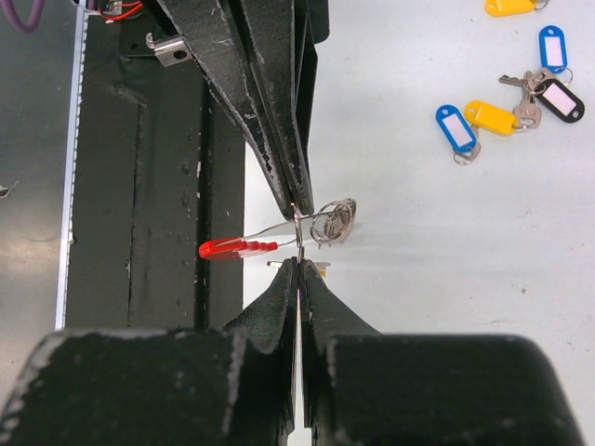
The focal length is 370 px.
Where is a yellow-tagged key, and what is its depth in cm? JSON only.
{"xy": [484, 115], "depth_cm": 32.8}
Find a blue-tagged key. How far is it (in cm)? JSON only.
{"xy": [552, 42], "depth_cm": 33.4}
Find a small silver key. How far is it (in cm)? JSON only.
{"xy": [525, 111], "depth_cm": 32.9}
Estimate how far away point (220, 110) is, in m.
0.354
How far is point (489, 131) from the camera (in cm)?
33.2
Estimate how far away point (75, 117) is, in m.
0.345
